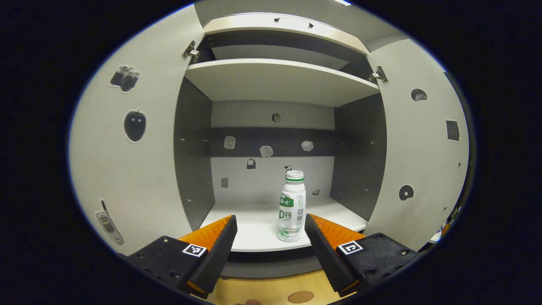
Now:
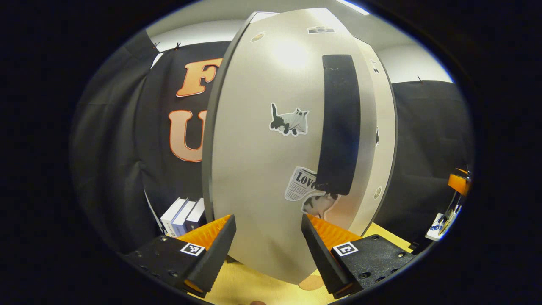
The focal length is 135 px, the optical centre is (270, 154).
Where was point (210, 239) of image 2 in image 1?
on the gripper
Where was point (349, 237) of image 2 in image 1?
on the gripper
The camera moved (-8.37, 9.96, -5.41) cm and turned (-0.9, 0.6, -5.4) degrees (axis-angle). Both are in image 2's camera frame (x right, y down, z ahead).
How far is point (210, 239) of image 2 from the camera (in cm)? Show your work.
In image 1: it moves with the camera, so can't triangulate
Depth ≈ 8.5 cm
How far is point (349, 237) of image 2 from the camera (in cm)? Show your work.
In image 1: it moves with the camera, so can't triangulate
Depth ≈ 7.9 cm
